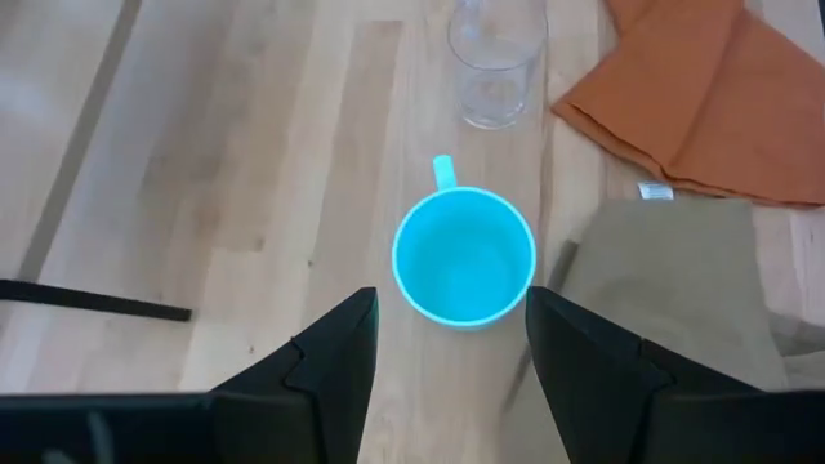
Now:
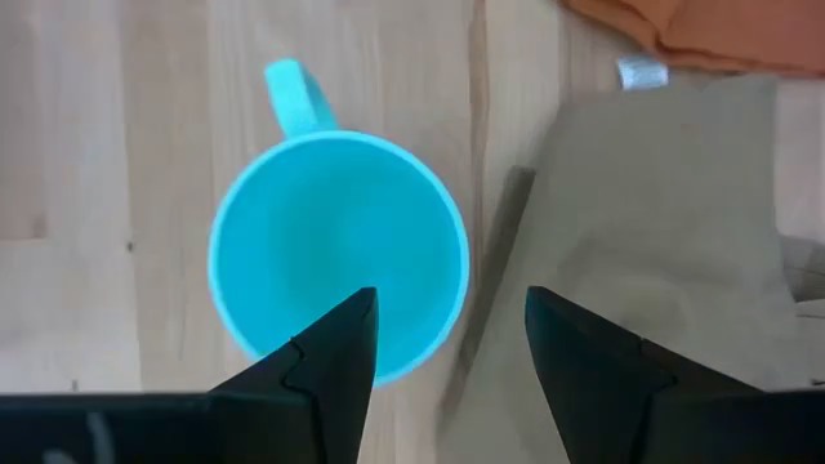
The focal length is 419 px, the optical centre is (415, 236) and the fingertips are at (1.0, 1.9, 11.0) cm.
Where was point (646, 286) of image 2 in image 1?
[658, 323]
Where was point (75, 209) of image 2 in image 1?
[283, 236]
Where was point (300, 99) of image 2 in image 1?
[450, 171]
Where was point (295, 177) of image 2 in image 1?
[440, 214]
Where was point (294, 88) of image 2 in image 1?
[447, 166]
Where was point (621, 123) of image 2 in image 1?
[641, 219]
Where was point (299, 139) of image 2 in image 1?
[450, 189]
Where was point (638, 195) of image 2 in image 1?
[653, 265]
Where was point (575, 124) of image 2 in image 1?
[608, 216]
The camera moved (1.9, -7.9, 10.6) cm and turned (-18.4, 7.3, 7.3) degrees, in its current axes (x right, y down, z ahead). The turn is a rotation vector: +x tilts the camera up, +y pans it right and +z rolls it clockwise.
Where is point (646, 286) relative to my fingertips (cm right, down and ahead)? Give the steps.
Same point in image 1: (658, 323)
Lens distortion: small
Corrected for the turn = (658, 323) rotated by (18.4, -7.3, -7.3) degrees = (591, 160)
Shift in y = 160 - 286 = -126 px
Pixels from centre = 160 - 236 = -76 px
Depth = (focal length × move down - pixels from centre × move ahead) / shift = (419 × (-7.9) - (-76) × 10.6) / (-126) = (-3310.1 - (-805.6)) / (-126) = -2504.5 / (-126) = 19.9 cm
Right of the camera = (x - centre x) × depth / focal length = (646 - 415) × 19.9 / 419 = 11.0 cm
Down from the camera = (y - centre y) × depth / focal length = (286 - 236) × 19.9 / 419 = 2.4 cm
From the fingertips = (right, down, depth) - fingertips = (11.0, 2.4, 19.9) - (1.0, 1.9, 11.0) = (10.0, 0.5, 8.9) cm
Is that point where the fingertips would close? no
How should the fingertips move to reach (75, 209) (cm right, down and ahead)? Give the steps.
Same point in image 1: (283, 236)
Lens distortion: small
Corrected for the turn = (283, 236) rotated by (18.4, -7.3, -7.3) degrees = (205, 116)
Shift in x = 205 - 75 = 130 px
Pixels from centre = 205 - 415 = -210 px
Depth = (focal length × move right - pixels from centre × move ahead) / shift = (419 × 1.9 - (-210) × 10.6) / 130 = (796.1 - (-2226)) / 130 = 3022.1 / 130 = 23.2 cm
Right of the camera ≈ -19.1 cm
Down from the camera ≈ -1.5 cm
From the fingertips = (right, down, depth) - fingertips = (-19.1, -1.5, 23.2) - (1.0, 1.9, 11.0) = (-20.1, -3.4, 12.2) cm
Is that point where the fingertips would close? no
